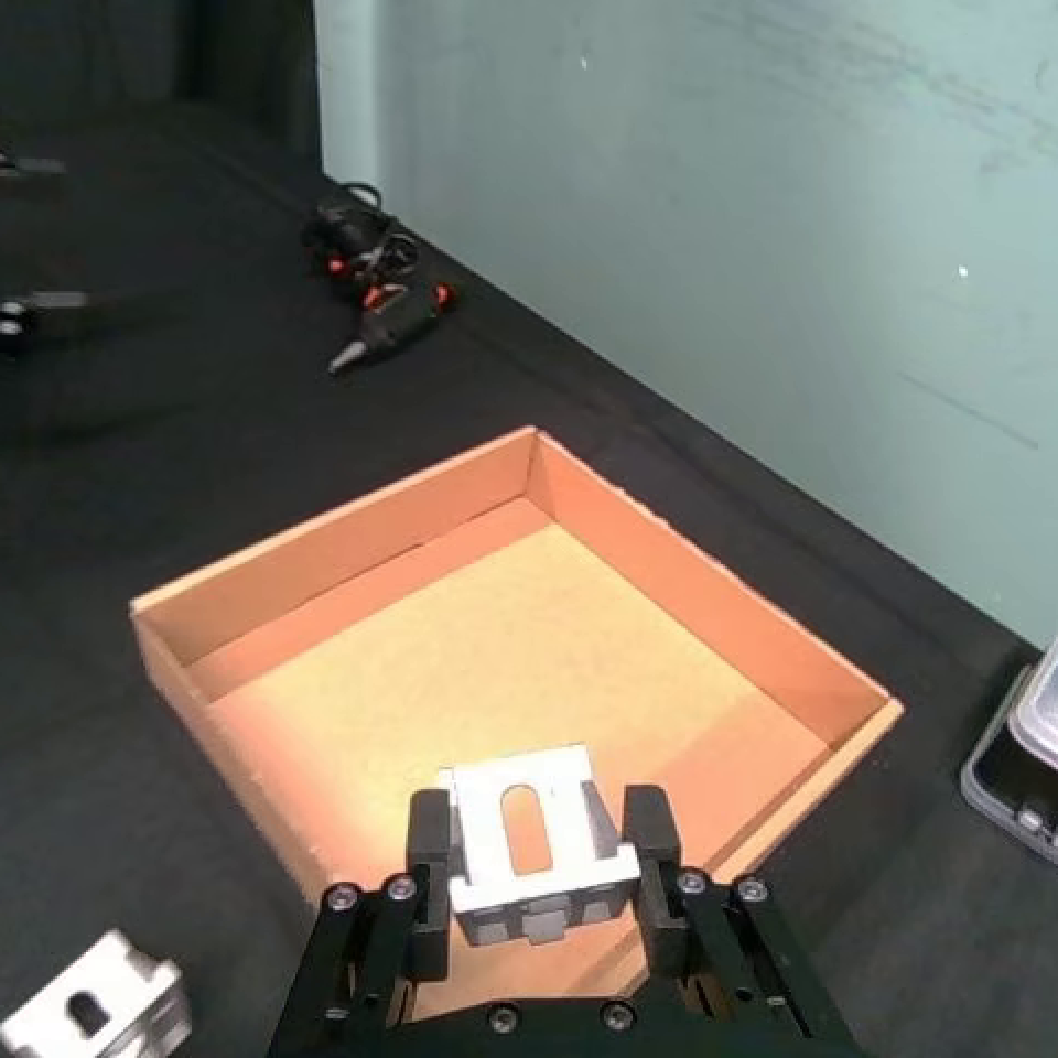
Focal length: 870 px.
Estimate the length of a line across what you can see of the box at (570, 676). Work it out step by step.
True span: about 21.1 cm
Edges: (254, 817), (758, 593)
Span in the image = sqrt((758 - 254)^2 + (817 - 593)^2) = 552 px
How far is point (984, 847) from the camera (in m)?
0.323
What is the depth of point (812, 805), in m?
0.304
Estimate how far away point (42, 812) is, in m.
0.286
